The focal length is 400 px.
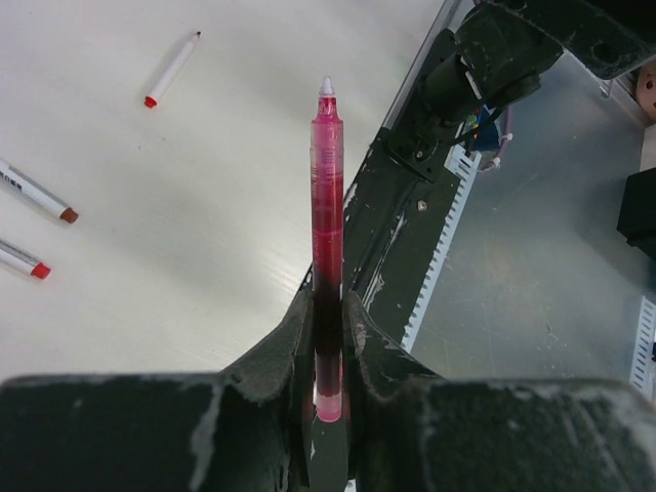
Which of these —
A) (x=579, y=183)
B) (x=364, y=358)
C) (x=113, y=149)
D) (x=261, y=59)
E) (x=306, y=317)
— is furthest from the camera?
(x=579, y=183)

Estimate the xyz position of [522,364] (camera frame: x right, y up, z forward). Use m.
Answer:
(0.214, -0.136, 0.453)

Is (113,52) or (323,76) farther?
(323,76)

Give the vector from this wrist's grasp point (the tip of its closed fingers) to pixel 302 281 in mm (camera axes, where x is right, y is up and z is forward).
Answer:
(-26, -13, 211)

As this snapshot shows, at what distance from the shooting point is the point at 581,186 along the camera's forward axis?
1.832 ft

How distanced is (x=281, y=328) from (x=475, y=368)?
1.234ft

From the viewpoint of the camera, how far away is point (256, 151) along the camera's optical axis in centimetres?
36.1

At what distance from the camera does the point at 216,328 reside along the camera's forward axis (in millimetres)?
321

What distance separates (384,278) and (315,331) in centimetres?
26.7

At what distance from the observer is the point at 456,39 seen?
0.367 metres

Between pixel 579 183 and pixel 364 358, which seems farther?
pixel 579 183

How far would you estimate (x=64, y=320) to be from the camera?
27.7 centimetres

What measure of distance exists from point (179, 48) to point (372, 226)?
23.6 centimetres

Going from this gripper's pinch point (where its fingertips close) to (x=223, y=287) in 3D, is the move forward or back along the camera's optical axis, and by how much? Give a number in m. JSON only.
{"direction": "forward", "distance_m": 0.180}

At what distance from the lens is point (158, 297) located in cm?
30.6

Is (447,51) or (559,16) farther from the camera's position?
(447,51)

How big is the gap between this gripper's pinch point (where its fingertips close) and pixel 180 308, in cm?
20.3

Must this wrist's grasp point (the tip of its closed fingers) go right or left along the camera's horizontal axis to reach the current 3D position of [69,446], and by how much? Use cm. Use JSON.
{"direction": "left", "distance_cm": 1.8}

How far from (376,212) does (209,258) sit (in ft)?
0.553

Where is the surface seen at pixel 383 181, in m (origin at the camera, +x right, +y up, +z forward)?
(0.051, 0.065, 0.413)

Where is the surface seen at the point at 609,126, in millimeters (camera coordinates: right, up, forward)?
(429, 185, 617)

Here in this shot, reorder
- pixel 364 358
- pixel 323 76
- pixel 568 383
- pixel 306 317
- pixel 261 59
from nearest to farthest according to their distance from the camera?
pixel 568 383 → pixel 364 358 → pixel 306 317 → pixel 261 59 → pixel 323 76

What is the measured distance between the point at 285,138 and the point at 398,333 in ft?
0.704

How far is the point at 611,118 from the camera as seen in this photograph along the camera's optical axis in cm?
62.4

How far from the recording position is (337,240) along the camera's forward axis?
0.397ft

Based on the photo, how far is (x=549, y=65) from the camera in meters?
0.335

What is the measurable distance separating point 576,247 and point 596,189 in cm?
10.9
